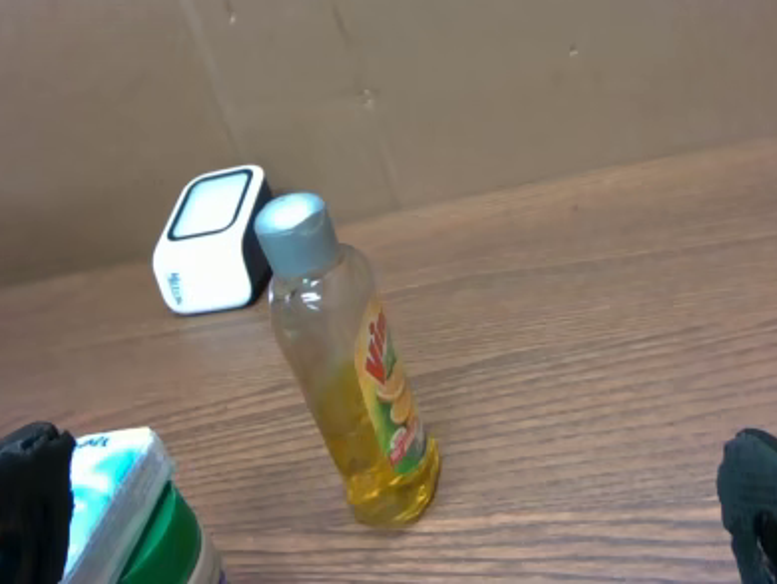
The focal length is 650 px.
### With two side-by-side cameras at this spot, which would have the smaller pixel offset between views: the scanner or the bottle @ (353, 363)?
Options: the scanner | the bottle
the scanner

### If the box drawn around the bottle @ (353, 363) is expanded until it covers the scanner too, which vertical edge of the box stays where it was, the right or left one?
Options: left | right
right

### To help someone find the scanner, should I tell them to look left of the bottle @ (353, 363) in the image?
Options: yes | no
yes

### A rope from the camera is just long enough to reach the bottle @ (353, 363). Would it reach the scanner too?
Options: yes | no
no

